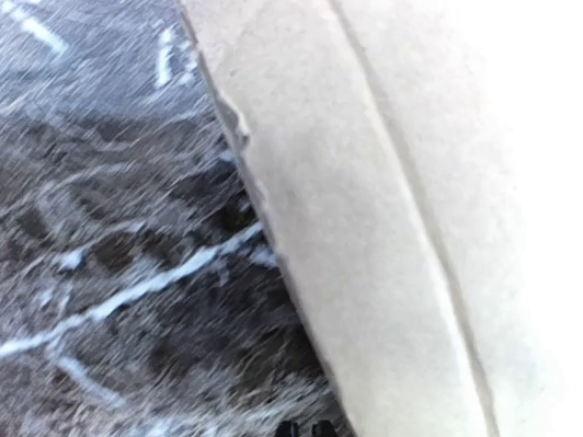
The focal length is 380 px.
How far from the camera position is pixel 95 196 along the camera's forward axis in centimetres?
14.9

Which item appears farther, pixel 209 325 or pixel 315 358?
pixel 315 358

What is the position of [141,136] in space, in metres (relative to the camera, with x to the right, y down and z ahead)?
(-0.071, -0.039, 0.167)

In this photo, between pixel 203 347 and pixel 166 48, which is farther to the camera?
pixel 166 48

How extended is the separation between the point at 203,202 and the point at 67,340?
0.09 metres

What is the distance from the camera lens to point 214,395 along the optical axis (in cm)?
15.9

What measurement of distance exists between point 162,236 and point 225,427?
9.5 centimetres

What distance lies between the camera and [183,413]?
0.15 meters

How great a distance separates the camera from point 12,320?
0.12 meters

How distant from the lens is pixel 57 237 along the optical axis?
13.6 centimetres

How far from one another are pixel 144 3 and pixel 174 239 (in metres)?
0.14

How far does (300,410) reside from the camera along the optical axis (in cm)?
18.2

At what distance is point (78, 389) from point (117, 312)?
38 millimetres

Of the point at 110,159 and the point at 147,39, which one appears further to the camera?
the point at 147,39

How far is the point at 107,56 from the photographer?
16.3 centimetres

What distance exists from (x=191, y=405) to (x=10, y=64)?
0.18m

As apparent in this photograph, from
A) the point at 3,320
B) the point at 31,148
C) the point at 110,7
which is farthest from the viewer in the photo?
the point at 110,7

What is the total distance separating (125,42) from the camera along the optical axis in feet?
0.56

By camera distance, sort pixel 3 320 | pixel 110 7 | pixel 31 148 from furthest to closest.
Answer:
pixel 110 7, pixel 31 148, pixel 3 320

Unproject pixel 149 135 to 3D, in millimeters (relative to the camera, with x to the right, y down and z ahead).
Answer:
(-68, -40, 169)

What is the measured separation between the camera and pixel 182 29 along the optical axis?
192mm

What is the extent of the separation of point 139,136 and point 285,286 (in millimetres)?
106

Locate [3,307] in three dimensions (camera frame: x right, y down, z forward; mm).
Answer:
(-115, 33, 116)
